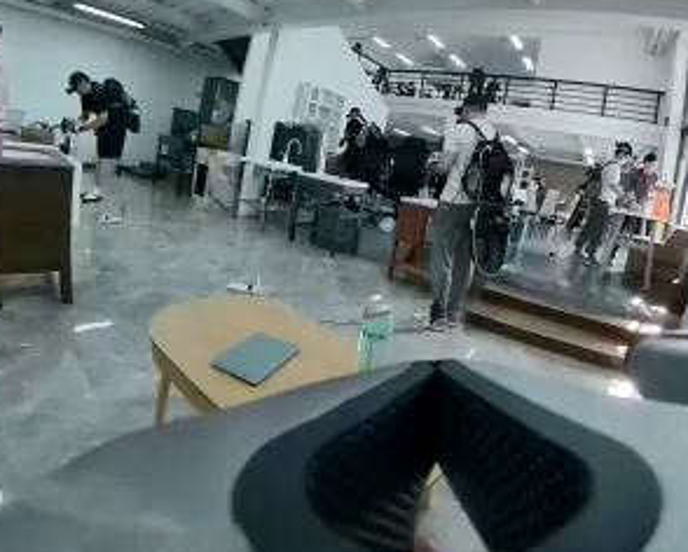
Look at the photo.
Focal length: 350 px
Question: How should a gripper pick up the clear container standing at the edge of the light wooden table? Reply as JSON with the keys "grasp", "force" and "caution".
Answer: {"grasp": "close around the sides of the body and keep it upright", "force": "gentle, so the sides are not crushed", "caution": "avoid knocking it over, as it may hold liquid"}

Question: Pixel column 246, row 366 is how far from the camera? Measure in feet. Round it. Number only.
Answer: 3

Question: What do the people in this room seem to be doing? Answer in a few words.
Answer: Working at separate tables, wearing backpacks

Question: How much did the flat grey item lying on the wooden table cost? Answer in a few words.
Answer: Can't tell from the photo

